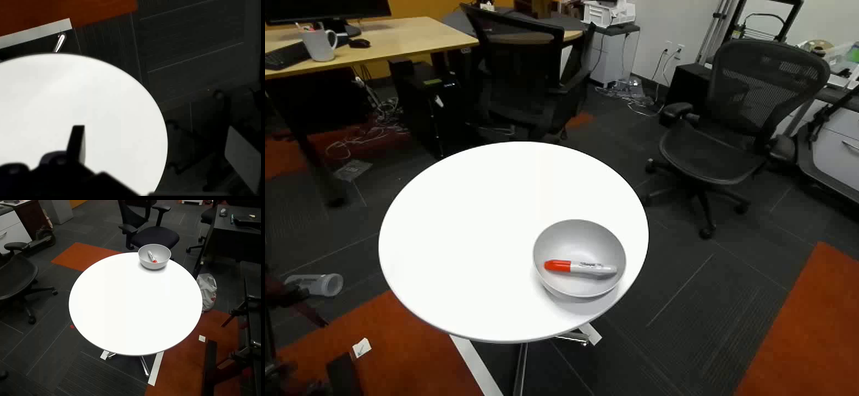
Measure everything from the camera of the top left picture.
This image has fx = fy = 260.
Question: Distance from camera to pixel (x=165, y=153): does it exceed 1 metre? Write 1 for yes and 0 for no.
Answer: 0

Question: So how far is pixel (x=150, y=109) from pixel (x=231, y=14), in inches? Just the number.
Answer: 46.7

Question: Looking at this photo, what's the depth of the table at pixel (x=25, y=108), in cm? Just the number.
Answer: 52.5

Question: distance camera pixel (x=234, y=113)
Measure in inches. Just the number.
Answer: 74.5

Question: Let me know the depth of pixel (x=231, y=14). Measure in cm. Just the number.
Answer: 156.7

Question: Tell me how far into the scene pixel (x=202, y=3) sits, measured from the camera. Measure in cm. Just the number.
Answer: 147.6

